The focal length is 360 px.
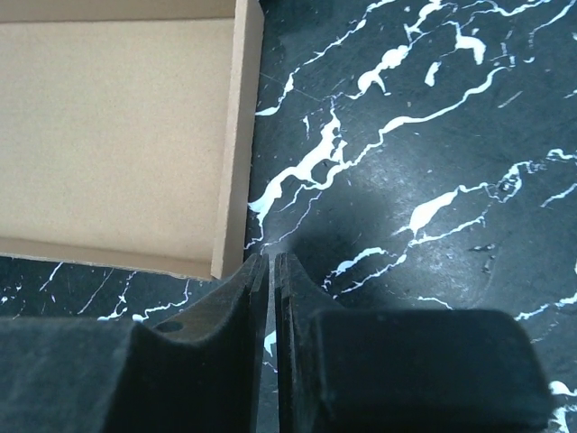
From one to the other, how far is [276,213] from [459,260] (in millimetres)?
91

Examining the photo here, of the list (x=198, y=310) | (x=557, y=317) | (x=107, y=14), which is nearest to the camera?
(x=198, y=310)

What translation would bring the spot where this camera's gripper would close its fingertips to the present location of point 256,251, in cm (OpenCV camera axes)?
(-0.9, 0.0, 3.6)

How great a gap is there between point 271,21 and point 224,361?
171 mm

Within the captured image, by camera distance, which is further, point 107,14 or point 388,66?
point 107,14

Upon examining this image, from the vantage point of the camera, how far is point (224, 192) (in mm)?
153

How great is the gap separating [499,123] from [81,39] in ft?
0.743

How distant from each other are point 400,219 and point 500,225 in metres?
0.044

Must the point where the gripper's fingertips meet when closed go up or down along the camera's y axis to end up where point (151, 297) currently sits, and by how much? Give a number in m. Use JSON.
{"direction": "down", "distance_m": 0.027}

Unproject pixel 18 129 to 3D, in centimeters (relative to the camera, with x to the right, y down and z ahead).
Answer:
(-16.2, -5.4, 21.0)

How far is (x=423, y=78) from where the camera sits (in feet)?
0.546

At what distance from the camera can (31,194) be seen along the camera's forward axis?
21.0cm

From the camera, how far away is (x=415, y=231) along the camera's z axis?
16.9 centimetres

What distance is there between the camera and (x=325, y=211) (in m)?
0.177

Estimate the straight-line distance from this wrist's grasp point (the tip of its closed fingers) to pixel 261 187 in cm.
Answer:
4.8

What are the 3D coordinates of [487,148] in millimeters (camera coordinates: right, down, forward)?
(91, -33, 162)

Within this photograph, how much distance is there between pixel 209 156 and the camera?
18.7cm

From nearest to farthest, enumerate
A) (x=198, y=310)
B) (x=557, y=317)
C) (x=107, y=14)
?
(x=198, y=310), (x=557, y=317), (x=107, y=14)

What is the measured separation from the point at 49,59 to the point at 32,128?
42mm

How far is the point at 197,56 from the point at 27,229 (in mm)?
145

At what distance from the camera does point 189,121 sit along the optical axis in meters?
0.188

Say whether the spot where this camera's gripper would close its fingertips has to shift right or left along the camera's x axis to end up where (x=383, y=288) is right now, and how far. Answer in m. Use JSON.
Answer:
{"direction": "right", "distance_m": 0.054}

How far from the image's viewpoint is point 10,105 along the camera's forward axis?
0.211 metres

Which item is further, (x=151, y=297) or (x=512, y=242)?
(x=151, y=297)

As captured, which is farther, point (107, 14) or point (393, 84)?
point (107, 14)

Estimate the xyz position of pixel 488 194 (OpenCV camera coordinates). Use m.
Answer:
(0.092, -0.012, 0.162)

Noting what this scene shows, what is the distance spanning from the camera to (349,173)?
0.174 meters
